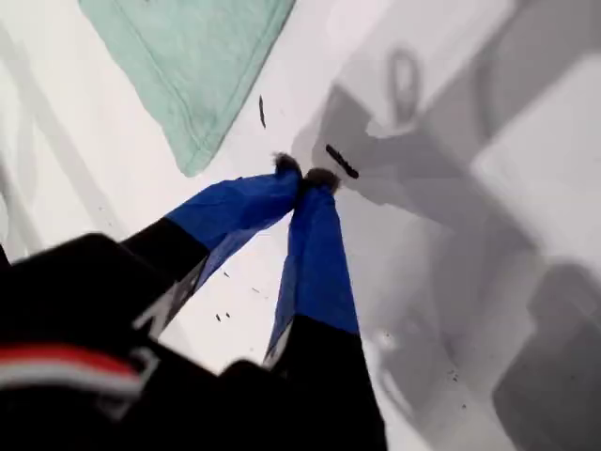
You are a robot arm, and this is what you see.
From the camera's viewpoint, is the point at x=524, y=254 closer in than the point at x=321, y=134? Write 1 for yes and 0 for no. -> 1
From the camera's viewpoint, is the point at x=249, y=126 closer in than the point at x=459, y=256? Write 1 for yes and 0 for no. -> 0
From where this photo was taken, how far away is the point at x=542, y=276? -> 5.3 inches
